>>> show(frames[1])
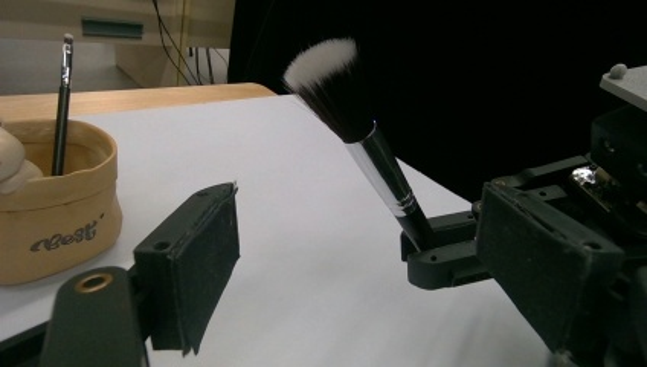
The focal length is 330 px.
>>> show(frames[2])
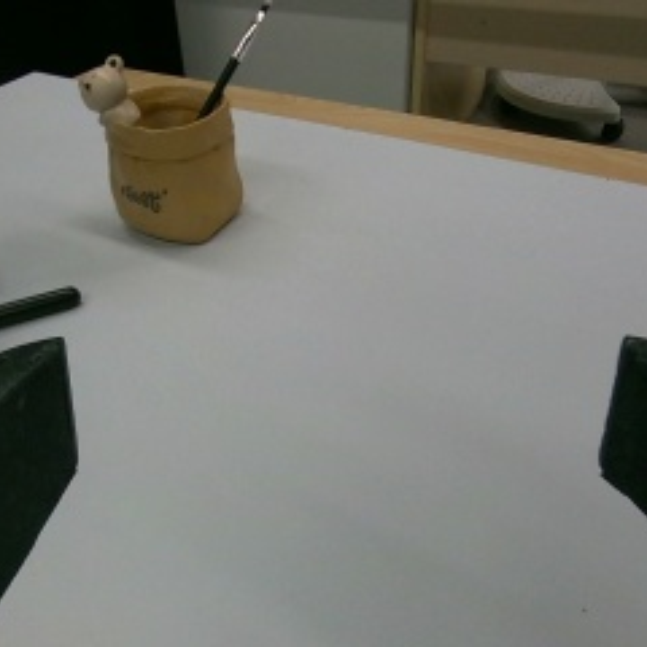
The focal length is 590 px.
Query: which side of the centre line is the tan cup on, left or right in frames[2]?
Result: Left.
